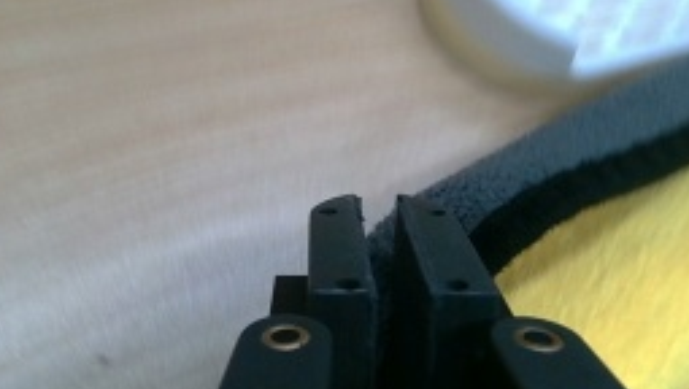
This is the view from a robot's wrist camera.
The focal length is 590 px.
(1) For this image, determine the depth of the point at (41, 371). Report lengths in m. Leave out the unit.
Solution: 0.104
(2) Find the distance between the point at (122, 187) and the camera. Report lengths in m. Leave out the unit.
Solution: 0.128
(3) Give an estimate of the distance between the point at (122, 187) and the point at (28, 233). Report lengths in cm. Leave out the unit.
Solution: 2.1
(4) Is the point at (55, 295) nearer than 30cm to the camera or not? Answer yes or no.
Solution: Yes.
